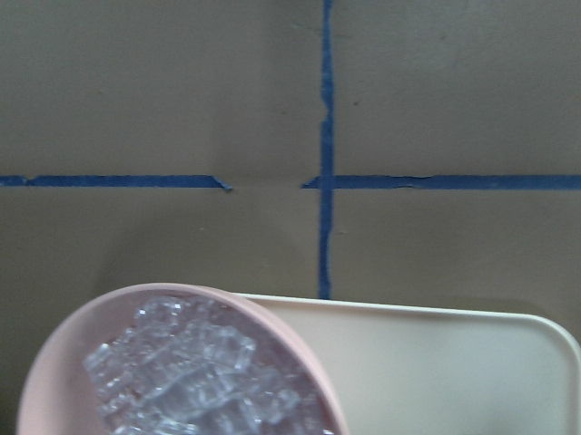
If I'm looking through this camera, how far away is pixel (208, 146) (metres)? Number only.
0.336

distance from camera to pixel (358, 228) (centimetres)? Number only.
30.9

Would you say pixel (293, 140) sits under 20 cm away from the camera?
no

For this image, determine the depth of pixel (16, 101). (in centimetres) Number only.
37.8

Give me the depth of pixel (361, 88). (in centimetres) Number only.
30.8

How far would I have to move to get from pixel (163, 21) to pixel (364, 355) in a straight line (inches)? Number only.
12.1

